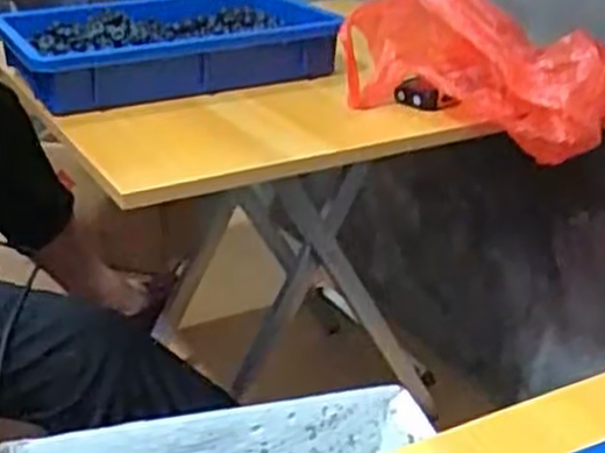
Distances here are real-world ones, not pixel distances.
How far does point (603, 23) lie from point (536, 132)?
337 millimetres

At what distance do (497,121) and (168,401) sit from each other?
43.1 centimetres

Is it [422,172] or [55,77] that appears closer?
[55,77]

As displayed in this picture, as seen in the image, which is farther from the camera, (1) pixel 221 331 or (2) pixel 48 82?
(1) pixel 221 331

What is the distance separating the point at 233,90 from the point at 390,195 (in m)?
0.318

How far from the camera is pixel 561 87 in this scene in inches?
32.97

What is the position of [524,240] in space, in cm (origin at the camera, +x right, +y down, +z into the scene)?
(30.1, 1.9, 124.8)

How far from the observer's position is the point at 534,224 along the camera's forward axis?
4.037 feet

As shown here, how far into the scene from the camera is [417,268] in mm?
1308

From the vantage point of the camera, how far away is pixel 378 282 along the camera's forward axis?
1329 millimetres

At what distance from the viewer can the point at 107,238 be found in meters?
1.547

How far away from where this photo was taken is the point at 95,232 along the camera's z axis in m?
1.537

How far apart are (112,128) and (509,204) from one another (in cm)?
56.6

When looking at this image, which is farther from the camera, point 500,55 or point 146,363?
point 500,55

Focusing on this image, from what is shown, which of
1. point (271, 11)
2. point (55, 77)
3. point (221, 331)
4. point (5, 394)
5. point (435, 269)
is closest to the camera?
point (5, 394)

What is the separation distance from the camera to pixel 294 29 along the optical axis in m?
1.014

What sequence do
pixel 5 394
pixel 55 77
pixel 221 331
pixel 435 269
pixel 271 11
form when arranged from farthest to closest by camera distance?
1. pixel 221 331
2. pixel 435 269
3. pixel 271 11
4. pixel 55 77
5. pixel 5 394

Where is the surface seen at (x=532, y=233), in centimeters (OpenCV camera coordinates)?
(31.0, 0.9, 123.8)

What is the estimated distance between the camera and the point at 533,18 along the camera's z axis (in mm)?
1179

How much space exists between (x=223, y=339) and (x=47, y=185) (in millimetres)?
401

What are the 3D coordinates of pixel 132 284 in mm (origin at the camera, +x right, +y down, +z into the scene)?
(-306, 104, 1591)

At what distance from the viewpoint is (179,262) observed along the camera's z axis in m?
1.575

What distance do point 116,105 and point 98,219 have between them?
1.891 feet
